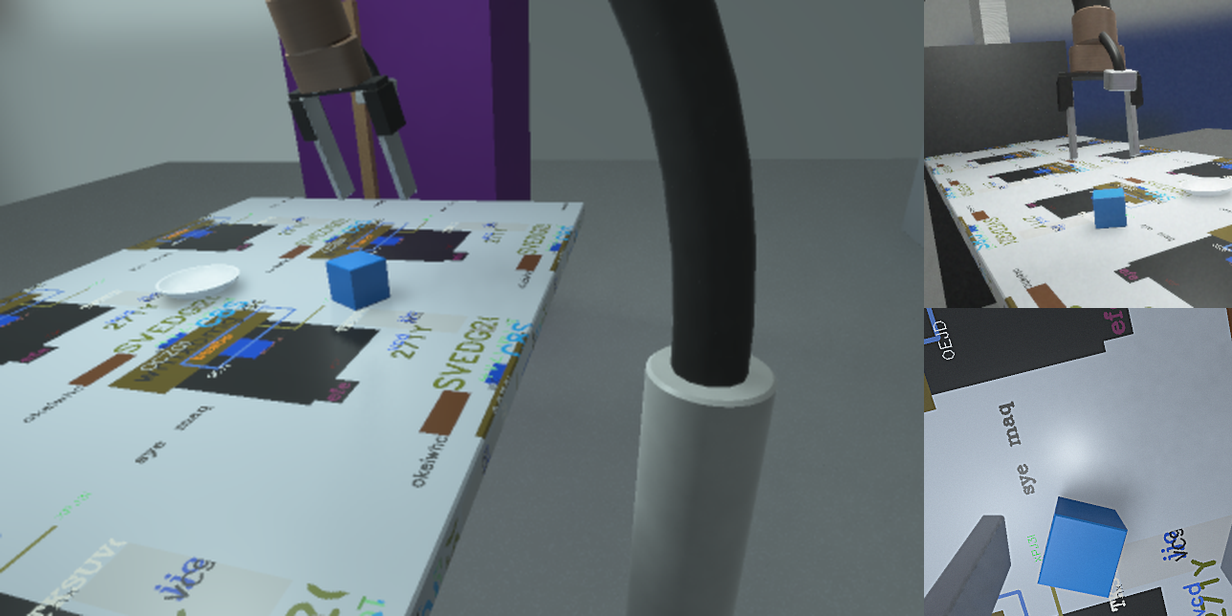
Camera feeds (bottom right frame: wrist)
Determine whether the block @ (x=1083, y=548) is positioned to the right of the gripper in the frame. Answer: nope
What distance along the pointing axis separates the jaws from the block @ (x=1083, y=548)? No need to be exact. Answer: Around 5cm forward.
